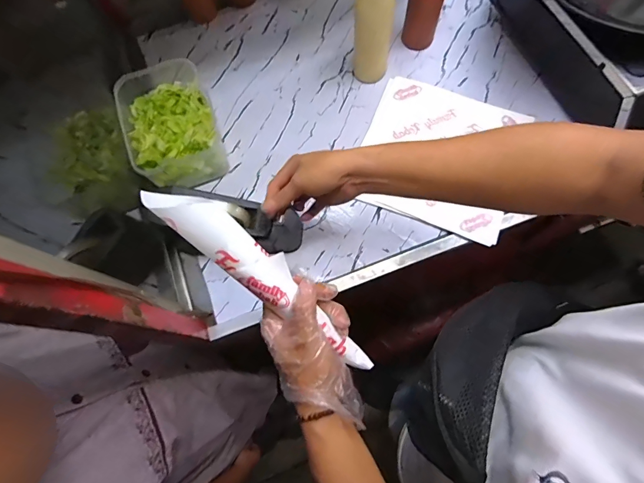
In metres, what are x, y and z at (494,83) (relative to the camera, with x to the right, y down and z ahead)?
(0.309, -0.282, 0.645)

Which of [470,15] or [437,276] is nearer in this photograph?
[470,15]

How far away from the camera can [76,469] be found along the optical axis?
405 mm

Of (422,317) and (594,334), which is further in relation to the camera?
(422,317)

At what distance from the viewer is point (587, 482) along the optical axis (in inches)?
8.54

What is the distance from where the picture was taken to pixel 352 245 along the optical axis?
22.33 inches

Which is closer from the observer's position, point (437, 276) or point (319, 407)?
point (319, 407)

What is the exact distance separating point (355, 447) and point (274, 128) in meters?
0.51

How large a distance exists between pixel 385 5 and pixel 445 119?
20.5 cm

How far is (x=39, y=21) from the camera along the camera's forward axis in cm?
67.4

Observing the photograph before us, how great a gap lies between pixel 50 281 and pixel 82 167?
41.6 cm

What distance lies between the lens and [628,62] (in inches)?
19.84

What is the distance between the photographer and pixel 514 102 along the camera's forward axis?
0.63 m

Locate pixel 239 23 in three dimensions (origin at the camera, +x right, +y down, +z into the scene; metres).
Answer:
(-0.167, -0.444, 0.735)

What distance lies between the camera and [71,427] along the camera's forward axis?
0.42 m

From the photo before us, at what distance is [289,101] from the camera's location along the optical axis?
662 millimetres

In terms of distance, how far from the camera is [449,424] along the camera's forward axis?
32.5 cm

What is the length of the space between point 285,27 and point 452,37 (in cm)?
32.3

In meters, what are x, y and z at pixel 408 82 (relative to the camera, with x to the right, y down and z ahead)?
(0.156, -0.288, 0.653)

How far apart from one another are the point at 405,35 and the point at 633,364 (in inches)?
24.72

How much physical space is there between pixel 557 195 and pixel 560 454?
228mm

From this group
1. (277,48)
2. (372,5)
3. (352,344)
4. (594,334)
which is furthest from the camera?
(277,48)

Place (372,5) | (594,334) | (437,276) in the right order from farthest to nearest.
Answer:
(437,276)
(372,5)
(594,334)
